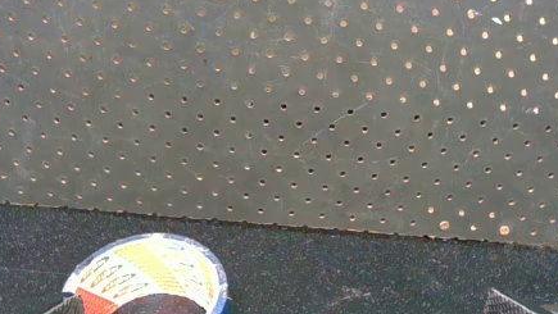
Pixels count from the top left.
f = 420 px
Input: For the part of the perforated pegboard at [403, 83] to be deleted by the crop, which half of the frame should be trimmed off, right or left?
Output: right
Input: If the perforated pegboard at [403, 83] were pushed to the left in the image, would it end up nearer the photo's centre?
Output: yes
